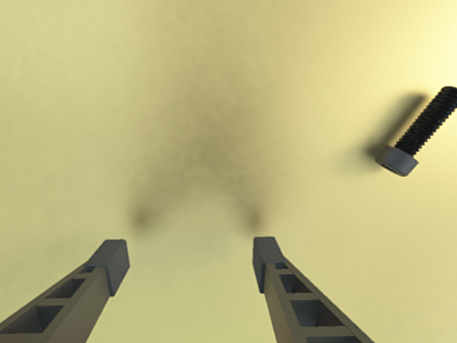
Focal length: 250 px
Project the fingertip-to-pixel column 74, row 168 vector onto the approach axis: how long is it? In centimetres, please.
Only counting the approach direction, pixel column 74, row 168 is forward of the fingertip plane by 1.2 centimeters.
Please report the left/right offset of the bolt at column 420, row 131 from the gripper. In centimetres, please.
Measured left/right from the fingertips, the bolt at column 420, row 131 sits 8.0 centimeters right.
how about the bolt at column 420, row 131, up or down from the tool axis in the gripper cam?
Seen from the hand camera, aiming at the bolt at column 420, row 131 calls for a shift up.
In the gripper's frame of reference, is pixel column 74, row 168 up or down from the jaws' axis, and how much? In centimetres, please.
In the gripper's frame, pixel column 74, row 168 sits relative to its pointing line, up or down, at 3.1 centimeters up.
